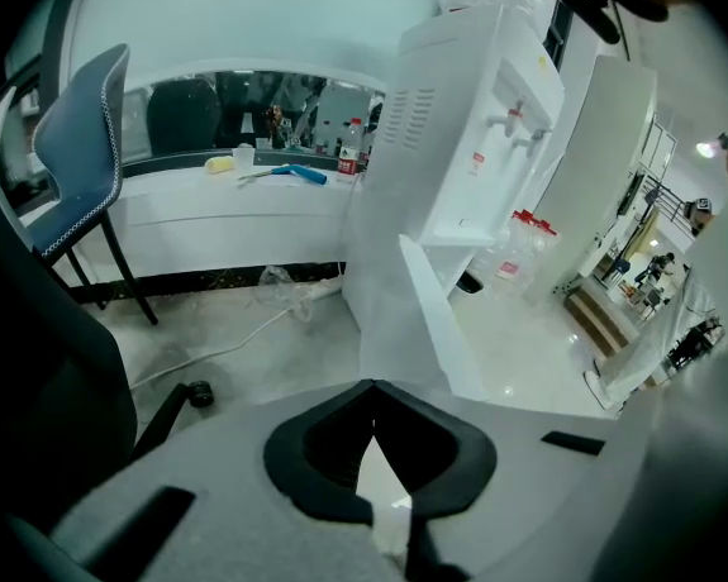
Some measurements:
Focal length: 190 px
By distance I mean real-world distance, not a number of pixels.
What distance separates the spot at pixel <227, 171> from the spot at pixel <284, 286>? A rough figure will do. Straight line: 42 centimetres.
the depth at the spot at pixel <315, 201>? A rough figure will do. Roughly 55 centimetres from the viewpoint.
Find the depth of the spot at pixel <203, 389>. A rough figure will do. It's about 35 centimetres away.
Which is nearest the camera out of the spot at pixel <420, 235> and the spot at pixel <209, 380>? It looks like the spot at pixel <420, 235> is nearer.
